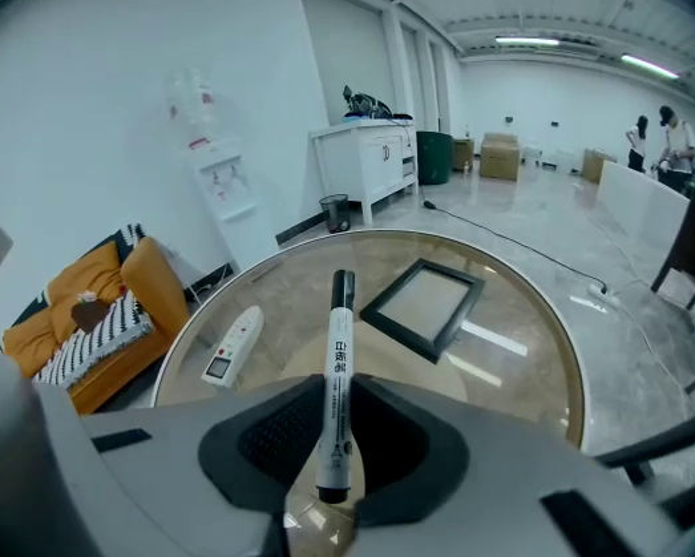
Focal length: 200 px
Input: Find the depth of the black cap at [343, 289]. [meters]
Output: approximately 0.142 meters
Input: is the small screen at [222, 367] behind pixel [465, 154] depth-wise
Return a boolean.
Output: false
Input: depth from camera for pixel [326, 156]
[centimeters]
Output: approximately 154.5 centimeters
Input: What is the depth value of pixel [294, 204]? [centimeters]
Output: approximately 162.7 centimeters
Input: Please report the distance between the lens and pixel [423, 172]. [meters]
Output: approximately 2.398 meters
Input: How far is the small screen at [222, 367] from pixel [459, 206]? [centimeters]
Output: approximately 211.1 centimeters
